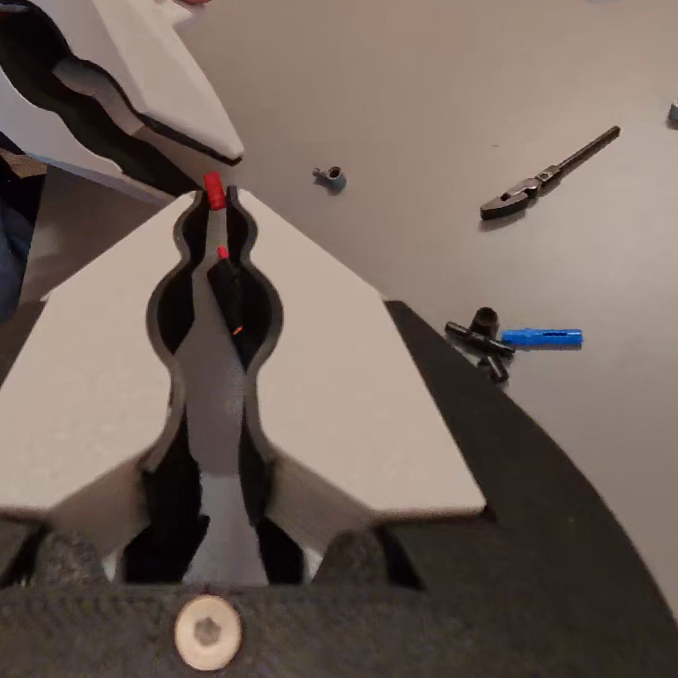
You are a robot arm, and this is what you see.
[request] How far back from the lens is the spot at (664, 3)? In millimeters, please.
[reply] The spot at (664, 3) sits about 243 millimeters away.
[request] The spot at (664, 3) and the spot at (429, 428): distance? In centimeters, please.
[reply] Approximately 25 centimeters.
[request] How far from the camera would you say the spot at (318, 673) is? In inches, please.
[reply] That's 2 inches.
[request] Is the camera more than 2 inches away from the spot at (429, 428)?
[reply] yes
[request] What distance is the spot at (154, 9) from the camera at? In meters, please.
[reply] Depth: 0.13 meters.
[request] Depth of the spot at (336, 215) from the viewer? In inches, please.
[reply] It's 10 inches away.
